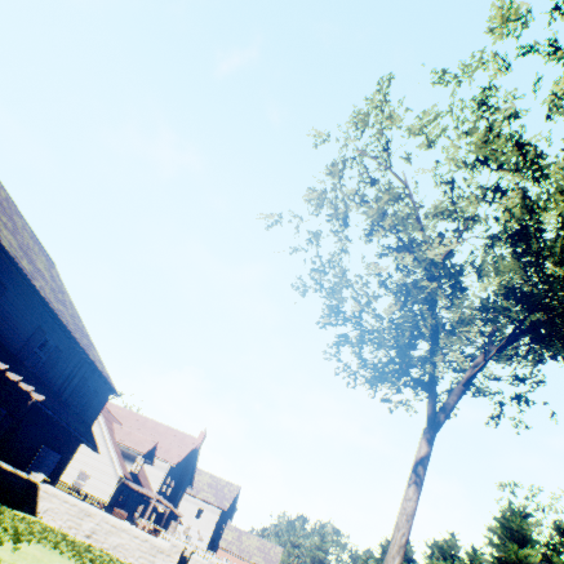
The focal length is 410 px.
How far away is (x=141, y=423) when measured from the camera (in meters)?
43.9

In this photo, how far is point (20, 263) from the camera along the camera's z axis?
49.6 ft

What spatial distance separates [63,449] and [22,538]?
52.7ft

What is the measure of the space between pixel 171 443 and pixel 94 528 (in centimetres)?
3294

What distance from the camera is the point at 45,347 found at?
2170 centimetres

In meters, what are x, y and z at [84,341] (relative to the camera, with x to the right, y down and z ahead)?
(-10.71, 3.28, 21.11)

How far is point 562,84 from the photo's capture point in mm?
13303

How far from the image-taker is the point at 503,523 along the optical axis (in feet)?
101

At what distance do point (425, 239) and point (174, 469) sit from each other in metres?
36.4

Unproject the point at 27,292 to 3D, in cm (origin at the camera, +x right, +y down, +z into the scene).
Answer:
(-1042, 48, 1597)

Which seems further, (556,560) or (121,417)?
(121,417)

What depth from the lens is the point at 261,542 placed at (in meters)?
69.7

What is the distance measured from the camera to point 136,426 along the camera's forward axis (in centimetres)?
4296

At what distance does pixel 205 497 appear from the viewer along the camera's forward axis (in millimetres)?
52915

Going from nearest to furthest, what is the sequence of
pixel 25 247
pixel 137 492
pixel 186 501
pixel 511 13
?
1. pixel 511 13
2. pixel 25 247
3. pixel 137 492
4. pixel 186 501

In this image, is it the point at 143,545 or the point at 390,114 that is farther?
the point at 390,114

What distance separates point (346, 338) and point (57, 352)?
44.1 feet

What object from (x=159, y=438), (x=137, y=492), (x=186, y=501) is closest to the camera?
(x=137, y=492)

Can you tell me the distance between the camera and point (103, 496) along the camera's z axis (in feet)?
89.5

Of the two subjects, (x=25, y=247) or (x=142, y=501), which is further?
(x=142, y=501)

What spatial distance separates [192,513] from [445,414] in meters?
47.1

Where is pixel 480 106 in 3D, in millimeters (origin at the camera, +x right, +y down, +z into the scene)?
(6469, -5673, 15119)

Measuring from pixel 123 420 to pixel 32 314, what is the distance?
31.4m
